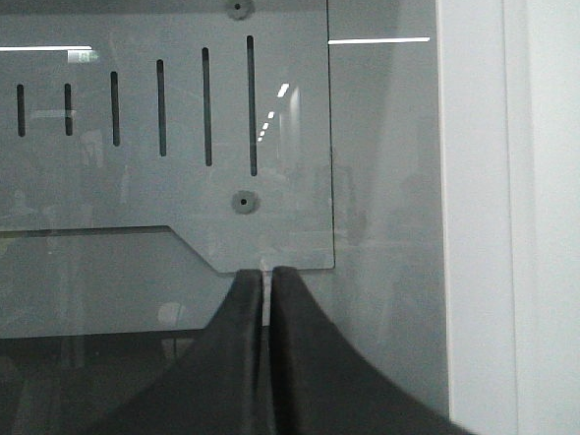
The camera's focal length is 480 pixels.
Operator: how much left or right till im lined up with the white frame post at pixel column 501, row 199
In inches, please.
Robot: 6.2 in to the right
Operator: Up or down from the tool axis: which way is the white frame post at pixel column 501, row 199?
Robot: down
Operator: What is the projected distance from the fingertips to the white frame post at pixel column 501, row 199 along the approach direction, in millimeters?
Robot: 196 mm
